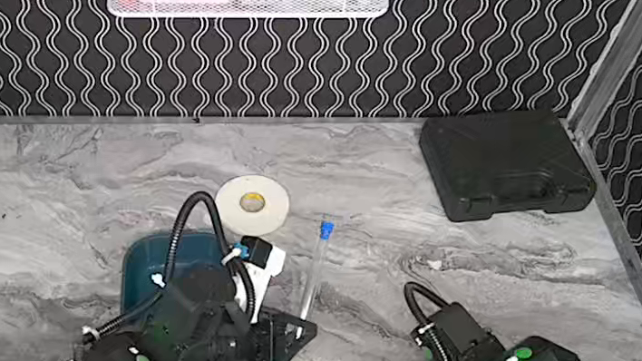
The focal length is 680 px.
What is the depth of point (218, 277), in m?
0.673
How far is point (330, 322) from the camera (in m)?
0.983
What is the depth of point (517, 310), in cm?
99.4
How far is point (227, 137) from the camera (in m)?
1.213
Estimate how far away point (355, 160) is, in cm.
118.3
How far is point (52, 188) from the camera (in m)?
1.139
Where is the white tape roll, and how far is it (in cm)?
(248, 206), 110.9 cm
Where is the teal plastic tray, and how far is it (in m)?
(145, 256), 0.986 m
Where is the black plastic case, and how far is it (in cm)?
(485, 163), 109.8 cm
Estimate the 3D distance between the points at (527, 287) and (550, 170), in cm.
20.0
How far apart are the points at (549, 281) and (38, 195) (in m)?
0.820
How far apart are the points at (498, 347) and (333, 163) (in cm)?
53.9
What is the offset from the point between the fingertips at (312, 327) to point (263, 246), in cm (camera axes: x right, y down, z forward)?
-6.1, -10.2, -5.1
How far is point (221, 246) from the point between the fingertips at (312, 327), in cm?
16.6
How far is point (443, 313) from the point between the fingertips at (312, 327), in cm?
16.7
